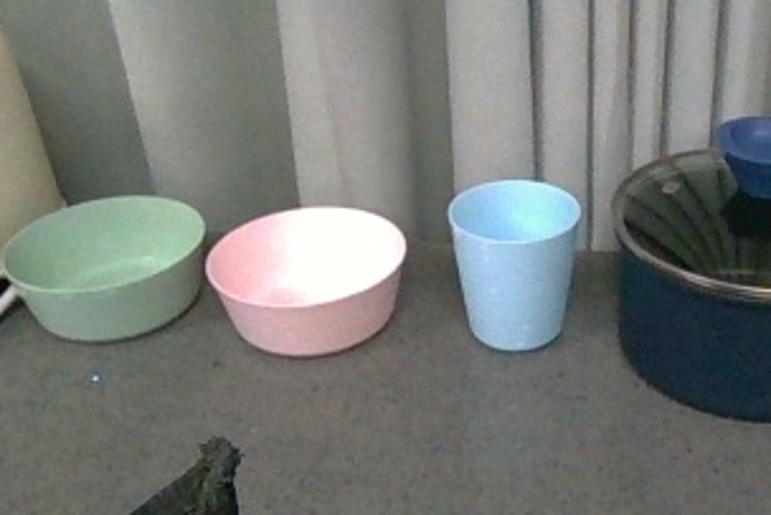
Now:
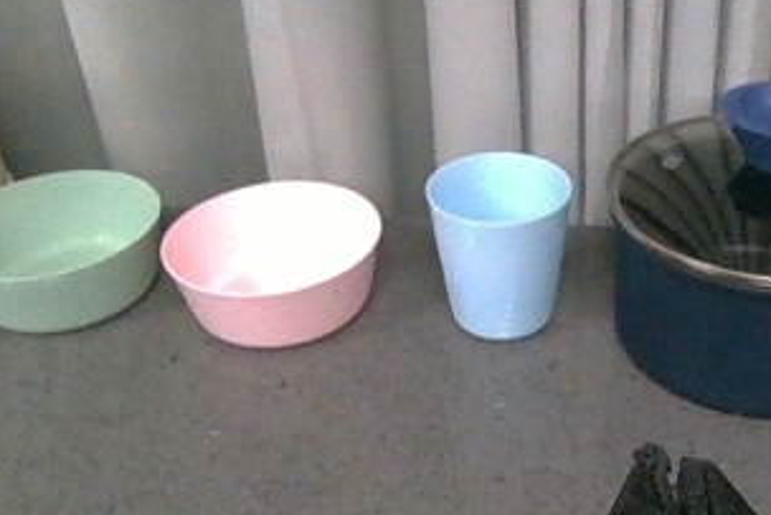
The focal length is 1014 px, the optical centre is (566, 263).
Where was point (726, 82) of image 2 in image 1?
[722, 114]
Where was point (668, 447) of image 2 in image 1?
[666, 445]
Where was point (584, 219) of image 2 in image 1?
[591, 244]
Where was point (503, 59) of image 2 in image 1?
[518, 96]
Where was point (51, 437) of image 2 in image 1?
[106, 432]
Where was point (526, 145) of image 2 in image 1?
[538, 174]
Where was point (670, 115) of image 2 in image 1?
[671, 146]
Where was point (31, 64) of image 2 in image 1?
[85, 99]
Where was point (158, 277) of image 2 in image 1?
[200, 293]
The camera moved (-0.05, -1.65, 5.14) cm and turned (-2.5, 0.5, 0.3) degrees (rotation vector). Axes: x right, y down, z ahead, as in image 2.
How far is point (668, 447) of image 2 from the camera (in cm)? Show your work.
Same point in image 1: (666, 445)
Lens distortion: small
Corrected for the turn = (666, 445) rotated by (2.5, -0.5, -0.3) degrees = (657, 399)
Parallax in y = 399 − 447 = -48 px
Pixels from centre = 399 − 263 = 136 px
Depth = (focal length × move down − pixels from centre × move ahead) ÷ parallax = (1014 × (-1.65) − 136 × 5.14) ÷ (-48) = (-1673.1 − 699.04) ÷ (-48) = -2372.14 ÷ (-48) = 49.4 cm
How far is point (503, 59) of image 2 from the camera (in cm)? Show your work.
Same point in image 1: (518, 96)
Lens distortion: small
Corrected for the turn = (518, 96) rotated by (2.5, -0.5, -0.3) degrees = (508, 50)
Parallax in y = 50 − 59 = -9 px, too small to triangulate
Depth by eye ≈ 59.3 cm
